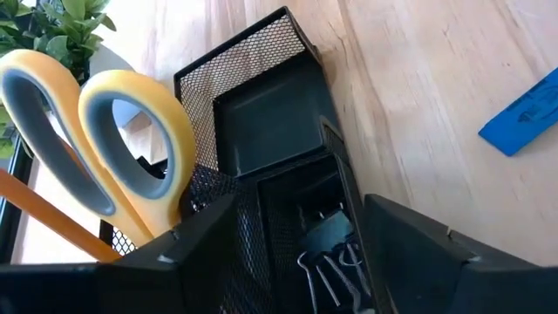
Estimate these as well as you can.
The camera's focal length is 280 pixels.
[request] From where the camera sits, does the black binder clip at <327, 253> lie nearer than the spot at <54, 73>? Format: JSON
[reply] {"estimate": false}
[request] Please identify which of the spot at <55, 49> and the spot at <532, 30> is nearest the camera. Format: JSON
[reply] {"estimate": "spot at <532, 30>"}
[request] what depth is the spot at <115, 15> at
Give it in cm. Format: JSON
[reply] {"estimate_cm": 43.3}
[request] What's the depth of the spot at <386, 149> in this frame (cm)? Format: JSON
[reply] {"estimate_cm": 17.9}
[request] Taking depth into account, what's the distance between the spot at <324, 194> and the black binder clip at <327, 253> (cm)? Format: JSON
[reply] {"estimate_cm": 3.6}
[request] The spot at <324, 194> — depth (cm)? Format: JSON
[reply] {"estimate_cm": 18.2}
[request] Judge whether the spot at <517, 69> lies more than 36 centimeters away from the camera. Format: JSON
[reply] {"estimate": false}
